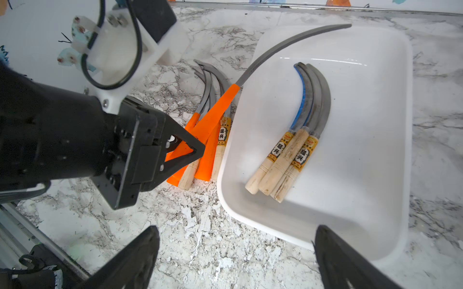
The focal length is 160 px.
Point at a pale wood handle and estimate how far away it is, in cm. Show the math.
Pixel: (269, 182)
Edges: (262, 191), (306, 130)
Apparent size = √((306 - 262)² + (191 - 130)²) = 75 px
Real size ≈ 12.9 cm
Depth = focal length · real size / apparent size = 160 · 12.9 / 75 = 27.5 cm
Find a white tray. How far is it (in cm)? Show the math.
Pixel: (349, 193)
Edges: (302, 246), (358, 26)
Apparent size = √((358 - 302)² + (246 - 26)²) = 227 px
Real size ≈ 35.6 cm
Depth = focal length · real size / apparent size = 160 · 35.6 / 227 = 25.1 cm
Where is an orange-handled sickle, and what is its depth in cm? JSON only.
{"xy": [201, 130], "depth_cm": 19.5}
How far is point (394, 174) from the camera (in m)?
0.226
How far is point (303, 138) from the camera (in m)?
0.290
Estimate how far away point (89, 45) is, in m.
0.103
